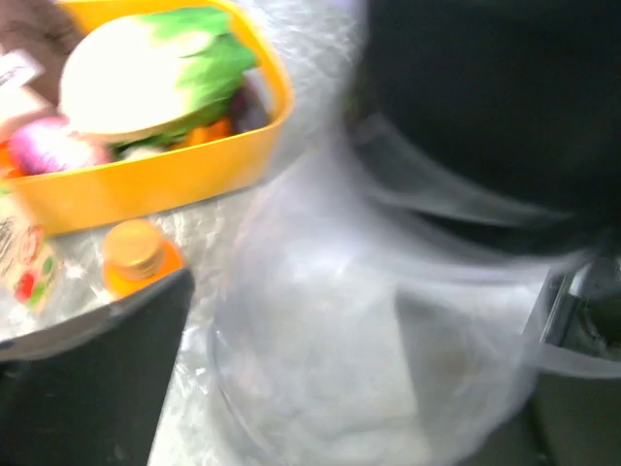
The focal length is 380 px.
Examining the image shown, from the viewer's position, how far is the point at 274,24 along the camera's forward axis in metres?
0.62

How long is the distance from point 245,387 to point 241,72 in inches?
11.97

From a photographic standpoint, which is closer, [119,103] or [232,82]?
[119,103]

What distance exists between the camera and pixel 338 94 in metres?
0.57

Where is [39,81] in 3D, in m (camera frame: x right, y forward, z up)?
(-0.218, 0.303, 0.124)

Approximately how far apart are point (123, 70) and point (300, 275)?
25.0 centimetres

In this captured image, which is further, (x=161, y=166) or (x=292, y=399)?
(x=292, y=399)

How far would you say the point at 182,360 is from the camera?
1.168 ft

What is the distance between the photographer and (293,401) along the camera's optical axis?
35.3 cm

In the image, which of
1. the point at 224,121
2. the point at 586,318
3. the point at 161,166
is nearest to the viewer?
the point at 161,166

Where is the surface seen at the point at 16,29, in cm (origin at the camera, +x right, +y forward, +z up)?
(-22.3, 28.7, 15.7)

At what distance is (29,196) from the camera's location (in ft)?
0.98

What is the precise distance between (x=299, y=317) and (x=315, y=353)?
0.04m

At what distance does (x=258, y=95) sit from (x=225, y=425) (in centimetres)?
32.9

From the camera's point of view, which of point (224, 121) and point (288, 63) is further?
point (288, 63)

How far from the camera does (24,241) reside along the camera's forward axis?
280 mm

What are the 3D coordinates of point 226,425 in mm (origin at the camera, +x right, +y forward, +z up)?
(-74, 339, -171)

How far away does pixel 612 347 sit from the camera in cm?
44.8

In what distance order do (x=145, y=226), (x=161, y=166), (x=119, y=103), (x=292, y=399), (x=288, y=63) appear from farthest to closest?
(x=288, y=63) > (x=292, y=399) > (x=161, y=166) > (x=119, y=103) > (x=145, y=226)

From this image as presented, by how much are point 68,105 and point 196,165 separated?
4.31 inches

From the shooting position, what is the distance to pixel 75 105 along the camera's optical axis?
0.30m

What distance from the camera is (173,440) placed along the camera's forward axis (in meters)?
0.33

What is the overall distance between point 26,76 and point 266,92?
0.709ft
